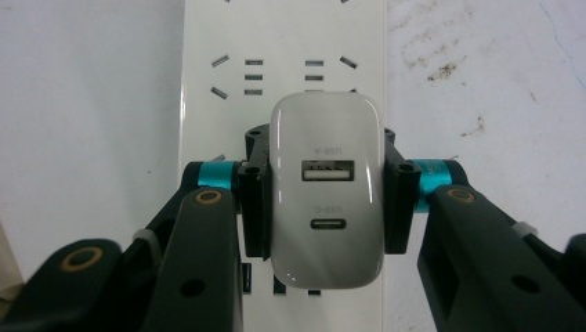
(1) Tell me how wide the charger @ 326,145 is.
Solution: 3.1 cm, roughly.
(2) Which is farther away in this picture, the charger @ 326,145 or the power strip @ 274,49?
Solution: The power strip is farther.
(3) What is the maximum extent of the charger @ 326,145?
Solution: 5.7 cm, roughly.
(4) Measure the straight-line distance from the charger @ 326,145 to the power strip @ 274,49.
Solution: Around 6.1 cm, point to point.
